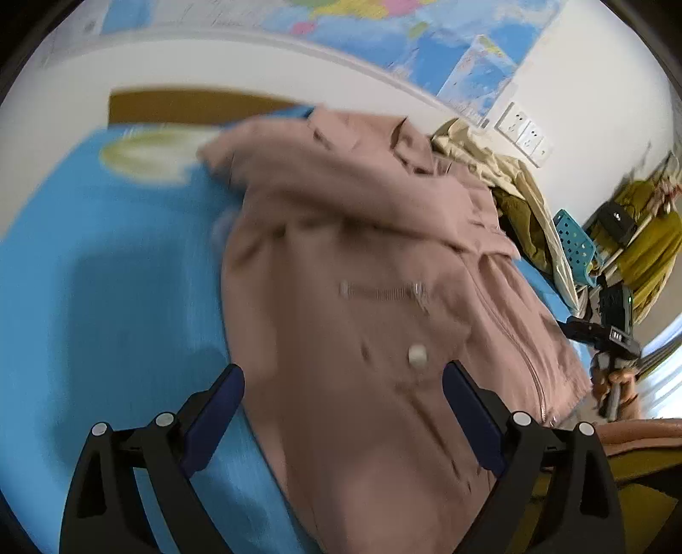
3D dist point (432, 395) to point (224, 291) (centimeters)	15.3
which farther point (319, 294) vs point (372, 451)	point (319, 294)
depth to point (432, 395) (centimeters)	16.0
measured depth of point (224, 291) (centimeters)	15.7
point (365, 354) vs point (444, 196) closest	point (365, 354)
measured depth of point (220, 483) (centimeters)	9.5
